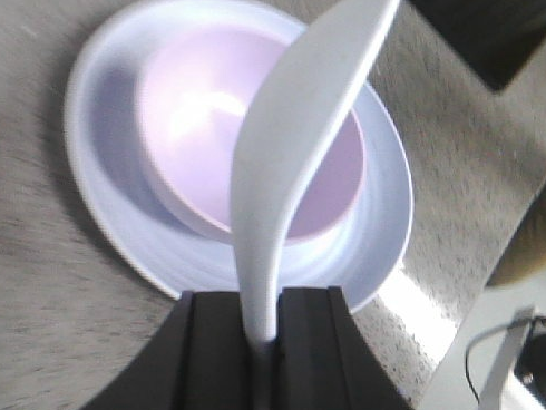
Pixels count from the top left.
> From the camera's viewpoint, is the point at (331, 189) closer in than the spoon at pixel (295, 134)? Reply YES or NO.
NO
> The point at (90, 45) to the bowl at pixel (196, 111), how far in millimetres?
79
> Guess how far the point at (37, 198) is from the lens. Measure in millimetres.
291
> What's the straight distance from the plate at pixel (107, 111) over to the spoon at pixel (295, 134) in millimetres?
234
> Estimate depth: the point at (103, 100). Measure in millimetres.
313
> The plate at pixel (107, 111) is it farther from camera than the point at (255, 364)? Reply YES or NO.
YES
